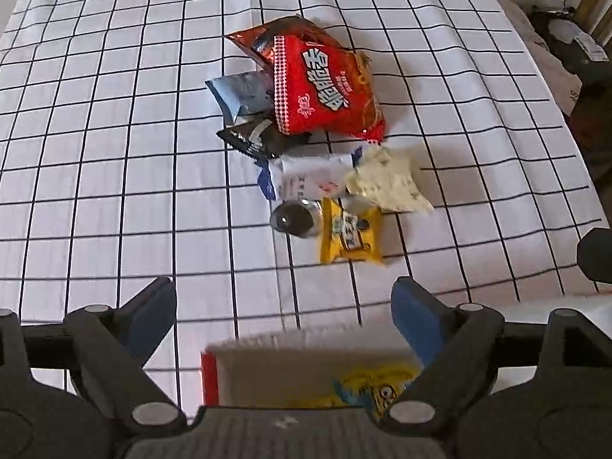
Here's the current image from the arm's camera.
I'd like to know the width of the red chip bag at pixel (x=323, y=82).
It measures about 8.7 centimetres.
